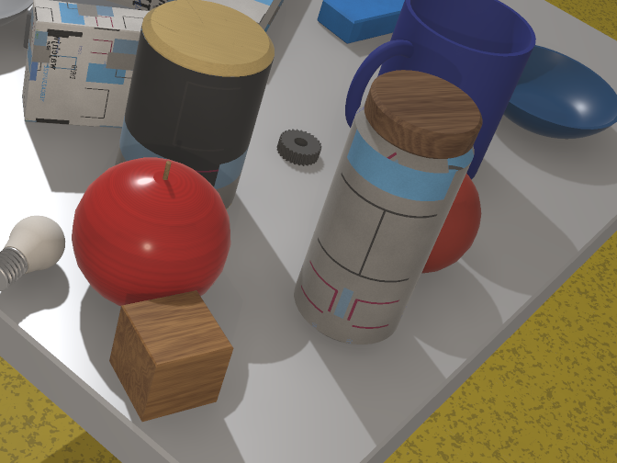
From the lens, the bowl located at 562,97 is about 86.0 cm away.
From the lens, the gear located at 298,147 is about 70.2 cm away.
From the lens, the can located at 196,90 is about 56.4 cm away.
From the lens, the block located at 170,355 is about 48.9 cm away.
